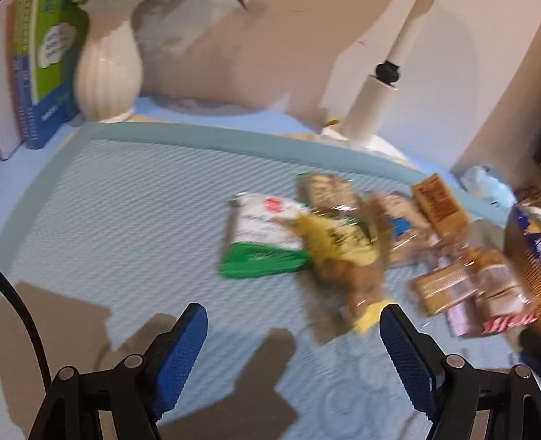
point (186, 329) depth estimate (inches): 3.5
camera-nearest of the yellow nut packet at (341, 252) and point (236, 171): yellow nut packet at (341, 252)
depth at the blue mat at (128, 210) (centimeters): 18.3
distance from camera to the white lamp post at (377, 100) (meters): 0.299
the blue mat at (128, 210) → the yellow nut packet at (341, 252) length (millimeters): 161
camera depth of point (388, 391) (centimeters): 13.3
